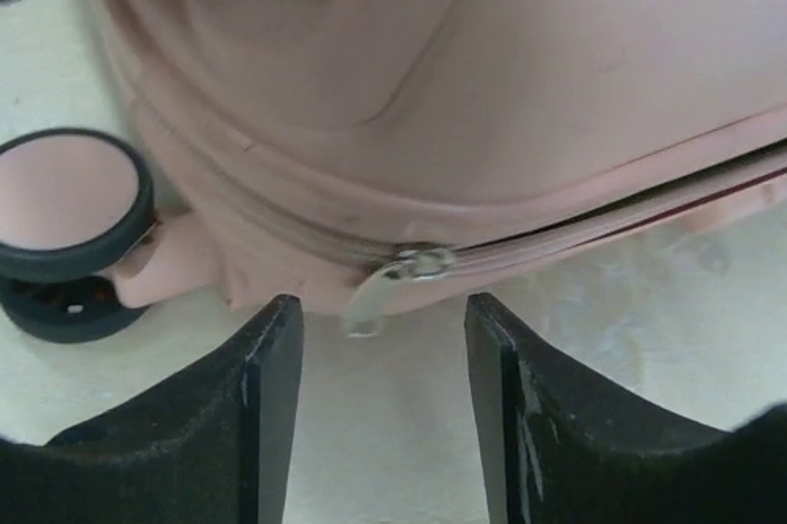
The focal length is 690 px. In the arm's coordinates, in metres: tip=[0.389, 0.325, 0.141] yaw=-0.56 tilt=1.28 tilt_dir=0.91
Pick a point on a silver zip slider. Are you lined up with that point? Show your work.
Silver zip slider: at (421, 265)
Going straight down, the gripper lands at: (284, 403)
Gap right in the picture ≈ 0.009 m
Gap up in the picture ≈ 0.014 m
Picture right, in the arm's axes = (cos(yaw), sin(yaw)) = (cos(-0.56), sin(-0.56)) = (0.847, -0.531)
Picture up, in the arm's axes = (-sin(yaw), cos(yaw)) = (0.531, 0.847)
Move = gap right × picture right + gap up × picture up = 0.009 × (0.847, -0.531) + 0.014 × (0.531, 0.847) = (0.015, 0.007) m
Target = tip + move = (0.389, 0.325) + (0.015, 0.007) = (0.404, 0.332) m
Distance to move = √(0.015² + 0.007²) = 0.017 m
Lined up (within 0.02 m)? 0.017 < 0.02, so yes
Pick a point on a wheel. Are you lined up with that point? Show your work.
Wheel: at (59, 216)
Going straight down, the gripper lands at: (284, 403)
Gap right in the picture ≈ -0.080 m
Gap up in the picture ≈ 0.042 m
Picture right, in the arm's axes = (cos(yaw), sin(yaw)) = (cos(-0.56), sin(-0.56)) = (0.847, -0.531)
Picture up, in the arm's axes = (-sin(yaw), cos(yaw)) = (0.531, 0.847)
Move = gap right × picture right + gap up × picture up = -0.080 × (0.847, -0.531) + 0.042 × (0.531, 0.847) = (-0.045, 0.078) m
Target = tip + move = (0.389, 0.325) + (-0.045, 0.078) = (0.344, 0.403) m
Distance to move = √((-0.045)² + 0.078²) = 0.090 m
Lined up (within 0.02 m)? 0.090 ≥ 0.02, so no
